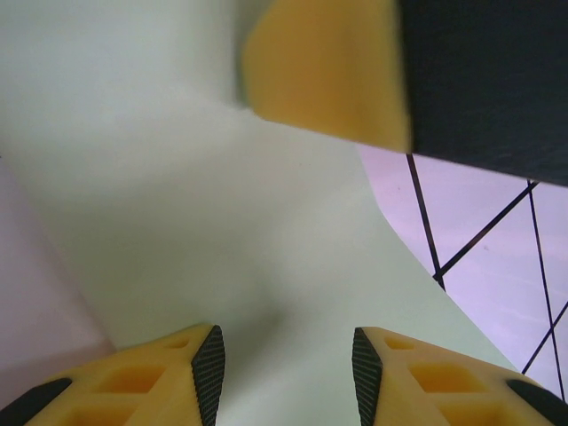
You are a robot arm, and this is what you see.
Do you think point column 504, row 256 or point column 24, row 239 is closer to the camera? Reply in plain English.
For point column 504, row 256 versus point column 24, row 239, closer to the camera is point column 24, row 239.
Tell me how far into the scene point column 404, row 374 sits, measured from the camera. Reply in plain English.
Point column 404, row 374 sits 2.6 inches from the camera.
Does point column 221, row 65 appear closer to the camera than point column 464, row 182 in this picture?
Yep.
How far away from the viewer does point column 556, row 248 sit? Reply in plain English.
The photo places point column 556, row 248 at a depth of 9.0 inches.
Estimate the distance between the camera and point column 392, row 297. Reply in plain English.
Point column 392, row 297 appears at a camera distance of 5.4 inches.
